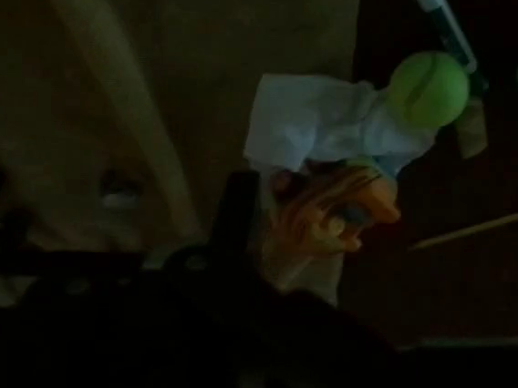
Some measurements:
As the crow flies, the marker located at x=447, y=24 to the toy located at x=334, y=211 is 7.7 inches.
The estimated width of the green tennis ball located at x=429, y=89 is 2.6 inches.
Measured from the camera, the toy located at x=334, y=211 is 23.3 inches away.
The depth of the marker located at x=447, y=24 is 20.3 inches.
